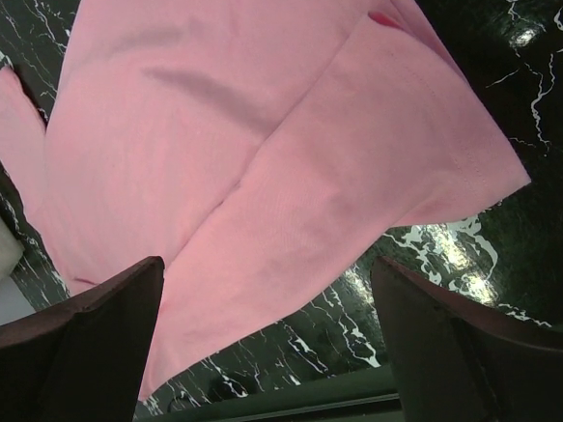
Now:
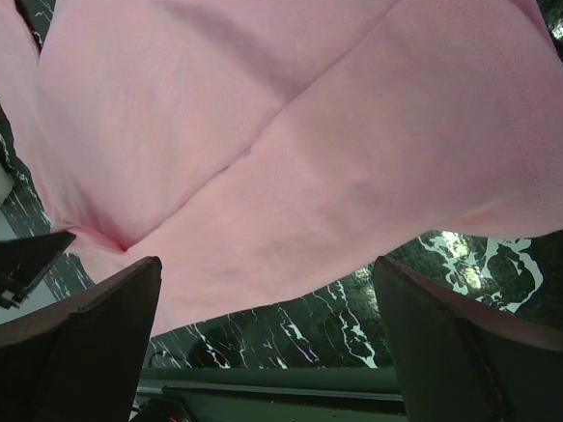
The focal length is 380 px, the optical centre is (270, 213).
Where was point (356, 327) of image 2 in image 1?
[355, 330]
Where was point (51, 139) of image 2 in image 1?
[59, 201]
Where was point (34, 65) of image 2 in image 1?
[41, 137]
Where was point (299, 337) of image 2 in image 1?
[307, 350]
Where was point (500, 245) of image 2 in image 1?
[458, 232]
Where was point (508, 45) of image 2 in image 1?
[424, 72]
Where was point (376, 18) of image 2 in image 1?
[325, 64]
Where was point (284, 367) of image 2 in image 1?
[297, 383]
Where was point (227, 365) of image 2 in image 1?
[244, 393]
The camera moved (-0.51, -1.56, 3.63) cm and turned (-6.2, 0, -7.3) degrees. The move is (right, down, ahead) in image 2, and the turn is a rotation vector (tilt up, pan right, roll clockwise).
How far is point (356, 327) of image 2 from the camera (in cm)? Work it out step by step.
Match in image 1: (355, 330)
Lens distortion: small
Corrected for the turn = (355, 330) rotated by (6.2, 0, 7.3) degrees = (340, 296)
Parallax in y = 296 - 327 = -31 px
Pixels from centre = 296 - 213 = 83 px
Depth = (focal length * move down - pixels from centre * move ahead) / parallax = (380 * (-1.56) - 83 * 3.63) / (-31) = (-592.8 - 301.29) / (-31) = -894.09 / (-31) = 28.8 cm
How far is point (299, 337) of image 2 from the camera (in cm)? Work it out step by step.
Match in image 1: (307, 350)
Lens distortion: small
Corrected for the turn = (307, 350) rotated by (6.2, 0, 7.3) degrees = (291, 309)
Parallax in y = 309 - 337 = -28 px
Pixels from centre = 309 - 213 = 96 px
Depth = (focal length * move down - pixels from centre * move ahead) / parallax = (380 * (-1.56) - 96 * 3.63) / (-28) = (-592.8 - 348.48) / (-28) = -941.28 / (-28) = 33.6 cm
